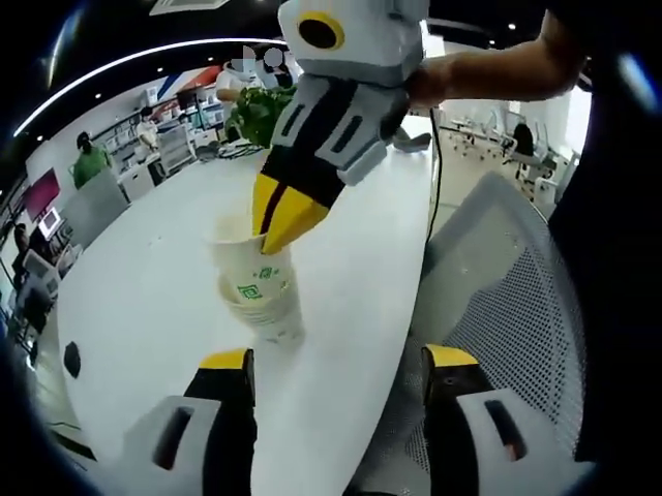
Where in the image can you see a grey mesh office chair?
(507, 300)

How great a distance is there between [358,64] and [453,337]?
288mm

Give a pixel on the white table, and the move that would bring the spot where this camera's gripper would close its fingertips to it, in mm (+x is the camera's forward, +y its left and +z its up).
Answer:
[155, 269], offset (232, 394, 4)

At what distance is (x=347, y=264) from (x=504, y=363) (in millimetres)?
259

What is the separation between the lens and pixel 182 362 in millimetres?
215

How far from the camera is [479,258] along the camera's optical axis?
0.827 ft

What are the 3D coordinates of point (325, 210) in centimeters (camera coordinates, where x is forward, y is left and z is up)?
(12.8, 0.7, 2.2)

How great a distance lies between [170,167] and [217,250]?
3110 mm

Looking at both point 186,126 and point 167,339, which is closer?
point 167,339

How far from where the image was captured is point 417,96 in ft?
0.411

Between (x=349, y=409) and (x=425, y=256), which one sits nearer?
(x=349, y=409)

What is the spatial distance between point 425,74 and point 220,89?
5.223 feet

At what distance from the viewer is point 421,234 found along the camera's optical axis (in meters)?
0.382

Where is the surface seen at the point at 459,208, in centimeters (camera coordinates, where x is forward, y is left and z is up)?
(30.1, -19.3, 6.2)

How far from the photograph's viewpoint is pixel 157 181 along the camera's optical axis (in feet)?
6.873

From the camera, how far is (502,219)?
0.219m

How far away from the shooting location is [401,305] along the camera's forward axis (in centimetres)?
27.6

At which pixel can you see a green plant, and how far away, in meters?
[260,109], 0.610 meters

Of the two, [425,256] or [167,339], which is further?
[425,256]

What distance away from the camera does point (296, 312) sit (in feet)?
0.713
